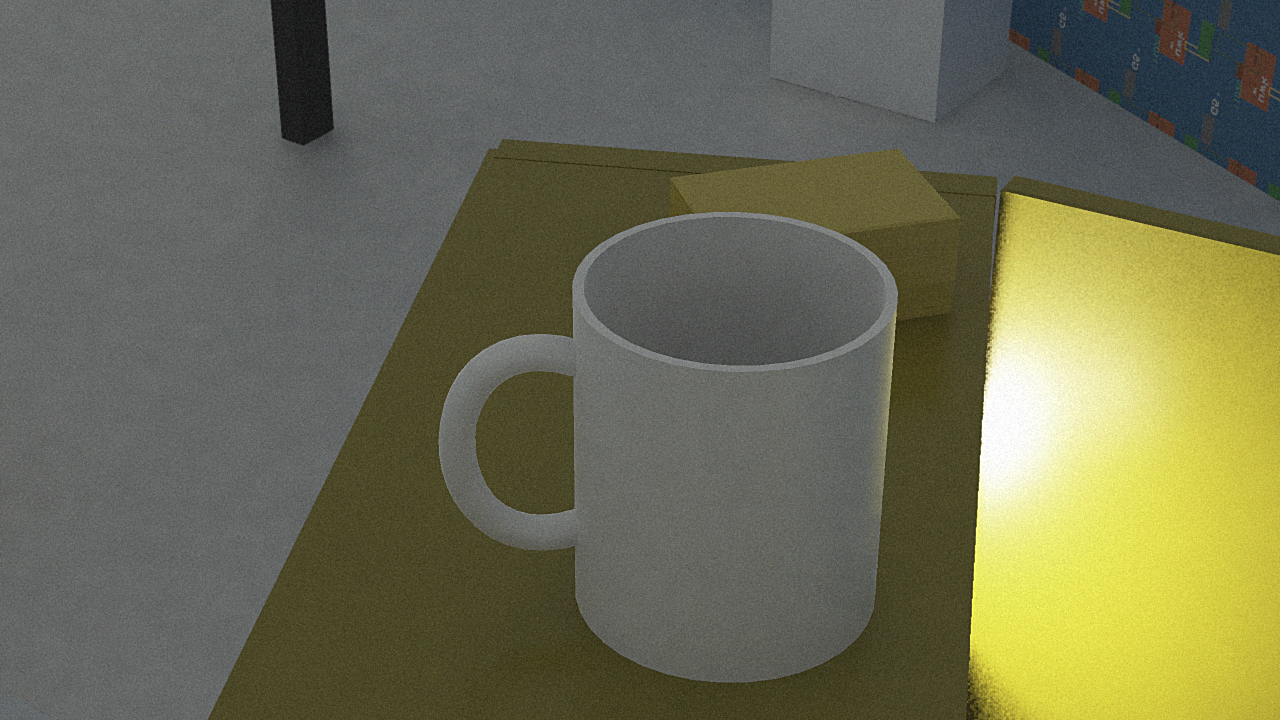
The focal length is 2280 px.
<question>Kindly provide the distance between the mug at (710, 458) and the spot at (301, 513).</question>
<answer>It's about 2.425m.</answer>
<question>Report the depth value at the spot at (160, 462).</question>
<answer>3.052m, roughly.</answer>
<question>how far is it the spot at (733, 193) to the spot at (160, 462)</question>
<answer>Just about 2.379m.</answer>
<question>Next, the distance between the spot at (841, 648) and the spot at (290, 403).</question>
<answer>approx 2.612m</answer>
